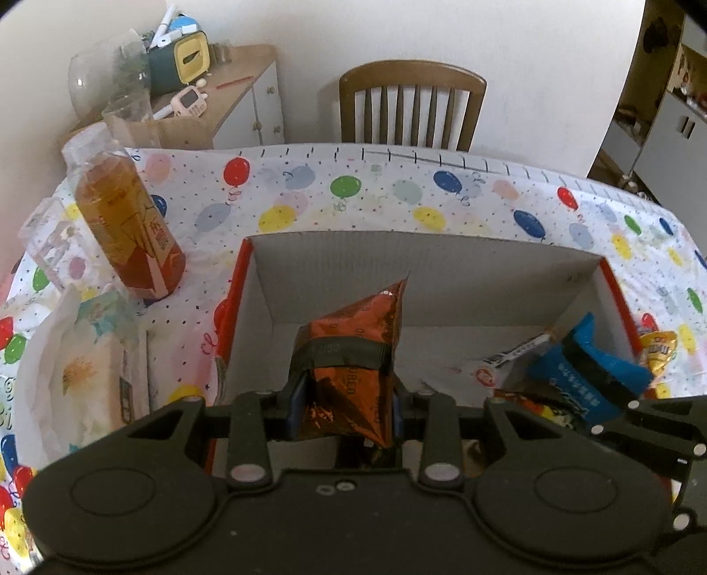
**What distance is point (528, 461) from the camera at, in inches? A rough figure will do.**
About 2 inches.

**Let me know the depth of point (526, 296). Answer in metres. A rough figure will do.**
About 0.24 metres.

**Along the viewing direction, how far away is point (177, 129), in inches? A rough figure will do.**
About 17 inches.

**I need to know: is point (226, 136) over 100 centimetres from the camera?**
Nope.

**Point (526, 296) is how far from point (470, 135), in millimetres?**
About 846 millimetres.

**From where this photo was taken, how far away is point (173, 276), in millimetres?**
About 297 millimetres.

